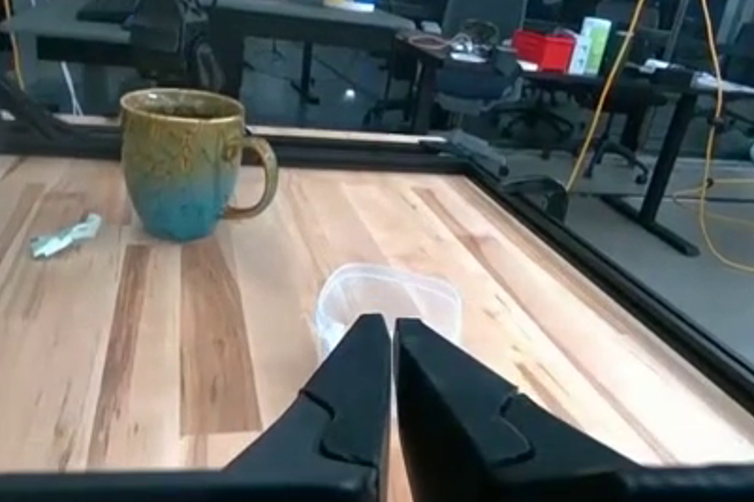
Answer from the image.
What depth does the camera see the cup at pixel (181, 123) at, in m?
About 0.463 m.
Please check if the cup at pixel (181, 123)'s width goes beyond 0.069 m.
Yes.
